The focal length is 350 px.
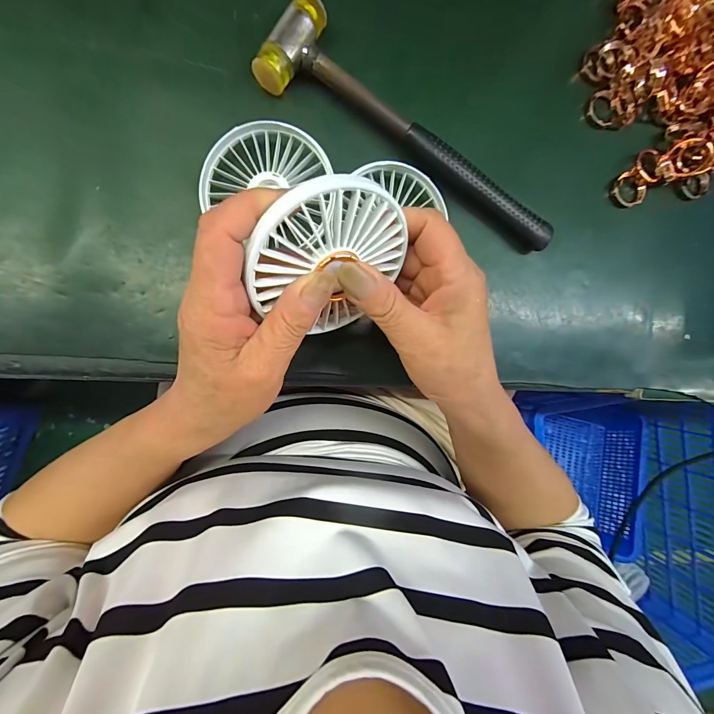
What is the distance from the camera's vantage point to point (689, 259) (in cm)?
31.0

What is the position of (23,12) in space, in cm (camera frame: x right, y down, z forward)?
(-21.4, -22.1, 21.8)

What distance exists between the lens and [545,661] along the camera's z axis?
0.17 metres

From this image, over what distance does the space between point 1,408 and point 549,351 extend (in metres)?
1.13

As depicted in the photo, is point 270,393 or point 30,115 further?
point 30,115

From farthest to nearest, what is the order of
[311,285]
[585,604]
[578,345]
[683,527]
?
1. [683,527]
2. [578,345]
3. [585,604]
4. [311,285]

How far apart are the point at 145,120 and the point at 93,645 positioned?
29.4 cm

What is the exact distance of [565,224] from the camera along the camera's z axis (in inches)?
11.64

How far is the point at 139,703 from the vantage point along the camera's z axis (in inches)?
5.07

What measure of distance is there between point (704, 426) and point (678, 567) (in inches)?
16.24

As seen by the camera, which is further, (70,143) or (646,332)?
(646,332)

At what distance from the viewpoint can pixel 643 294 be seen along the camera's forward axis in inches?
12.04

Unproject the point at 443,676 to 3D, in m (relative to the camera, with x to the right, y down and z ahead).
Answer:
(0.036, 0.134, 0.147)

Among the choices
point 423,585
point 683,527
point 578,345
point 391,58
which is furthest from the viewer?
point 683,527

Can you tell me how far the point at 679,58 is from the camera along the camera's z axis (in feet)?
0.91

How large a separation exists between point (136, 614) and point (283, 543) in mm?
70

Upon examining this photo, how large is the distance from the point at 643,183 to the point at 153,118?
0.37 metres

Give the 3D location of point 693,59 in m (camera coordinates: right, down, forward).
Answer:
(0.261, -0.231, 0.276)

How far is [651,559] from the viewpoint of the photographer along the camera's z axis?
97.4cm

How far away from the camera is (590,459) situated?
985 mm

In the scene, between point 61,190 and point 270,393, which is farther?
point 61,190

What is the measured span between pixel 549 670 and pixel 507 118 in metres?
0.48

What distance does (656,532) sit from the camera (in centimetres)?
95.9
